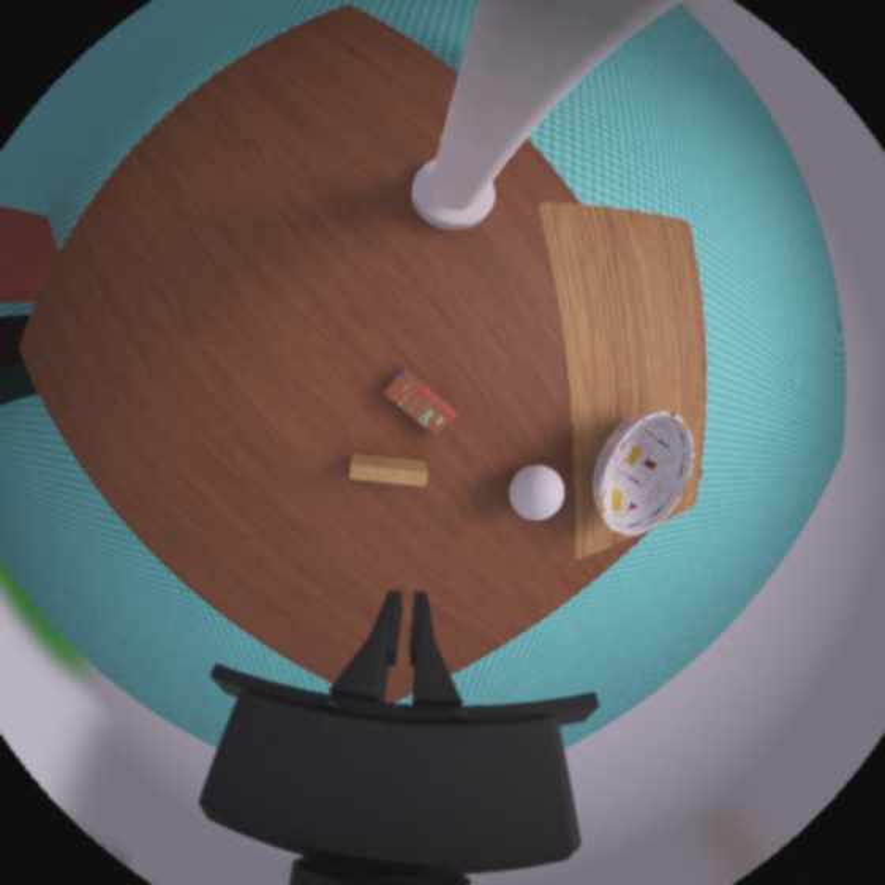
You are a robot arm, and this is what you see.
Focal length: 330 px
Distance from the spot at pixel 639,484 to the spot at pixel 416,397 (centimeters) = 35.9 centimetres
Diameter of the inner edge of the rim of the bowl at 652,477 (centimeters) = 16.7 centimetres
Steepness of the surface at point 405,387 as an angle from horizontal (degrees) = 0 deg
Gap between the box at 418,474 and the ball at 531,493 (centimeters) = 10.4 centimetres
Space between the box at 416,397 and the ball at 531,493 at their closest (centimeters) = 10.4 centimetres
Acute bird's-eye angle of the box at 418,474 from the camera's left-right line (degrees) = 9 deg
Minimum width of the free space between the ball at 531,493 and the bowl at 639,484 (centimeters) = 4.3 centimetres
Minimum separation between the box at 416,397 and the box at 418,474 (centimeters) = 3.6 centimetres
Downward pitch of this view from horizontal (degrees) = 71 deg
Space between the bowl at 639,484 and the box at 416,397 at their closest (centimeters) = 18.4 centimetres
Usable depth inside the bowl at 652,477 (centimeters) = 6.4 centimetres
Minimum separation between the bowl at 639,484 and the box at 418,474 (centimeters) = 20.5 centimetres
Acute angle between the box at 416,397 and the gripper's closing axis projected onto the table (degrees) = 39 deg
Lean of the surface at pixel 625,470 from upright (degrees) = 88 deg
